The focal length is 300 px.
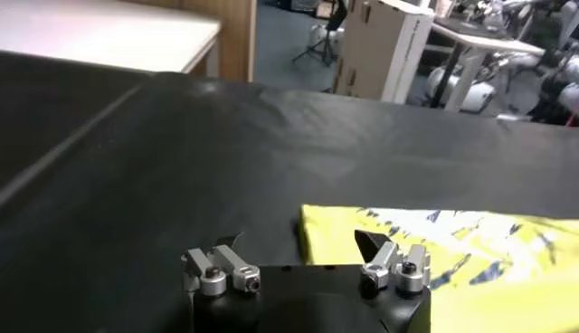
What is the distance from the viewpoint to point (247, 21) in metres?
0.923

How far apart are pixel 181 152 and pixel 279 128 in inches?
5.99

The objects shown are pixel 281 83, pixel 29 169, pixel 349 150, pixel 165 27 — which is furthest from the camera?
pixel 281 83

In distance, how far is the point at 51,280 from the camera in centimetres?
20.9

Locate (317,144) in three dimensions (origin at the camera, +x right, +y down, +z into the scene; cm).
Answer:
(4.0, -3.4, 43.7)

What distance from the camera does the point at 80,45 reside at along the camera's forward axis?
1.862 ft

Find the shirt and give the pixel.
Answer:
(452, 261)

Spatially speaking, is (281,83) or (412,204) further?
(281,83)

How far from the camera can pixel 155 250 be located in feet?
0.804

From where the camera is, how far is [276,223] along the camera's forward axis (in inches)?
11.71

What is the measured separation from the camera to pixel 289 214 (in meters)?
0.311

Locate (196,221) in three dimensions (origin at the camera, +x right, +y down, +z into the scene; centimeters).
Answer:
(-8.8, 5.0, 27.8)

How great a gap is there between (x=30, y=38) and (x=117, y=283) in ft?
1.905

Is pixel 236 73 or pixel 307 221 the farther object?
pixel 236 73

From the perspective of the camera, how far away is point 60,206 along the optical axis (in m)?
0.260

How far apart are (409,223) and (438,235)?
1.21 inches

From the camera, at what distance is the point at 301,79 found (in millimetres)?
2990

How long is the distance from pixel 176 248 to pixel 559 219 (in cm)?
48.5
